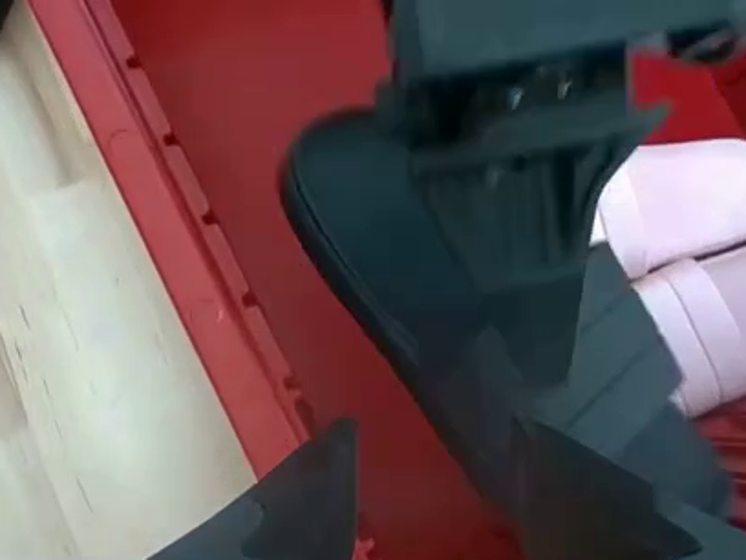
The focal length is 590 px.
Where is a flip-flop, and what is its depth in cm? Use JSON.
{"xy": [692, 194], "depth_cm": 40.4}
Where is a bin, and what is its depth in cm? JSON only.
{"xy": [203, 79], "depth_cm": 39.9}
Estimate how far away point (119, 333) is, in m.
0.377
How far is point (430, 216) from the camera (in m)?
0.159
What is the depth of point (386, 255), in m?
0.161
